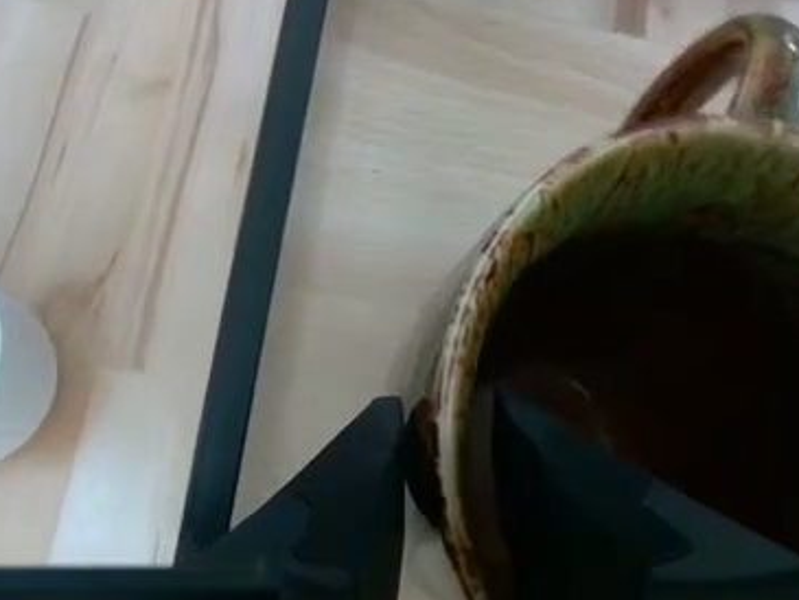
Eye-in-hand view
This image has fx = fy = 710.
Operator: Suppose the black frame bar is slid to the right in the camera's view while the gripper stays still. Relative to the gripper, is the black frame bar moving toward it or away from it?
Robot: toward it
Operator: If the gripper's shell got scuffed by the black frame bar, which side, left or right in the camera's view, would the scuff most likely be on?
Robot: left
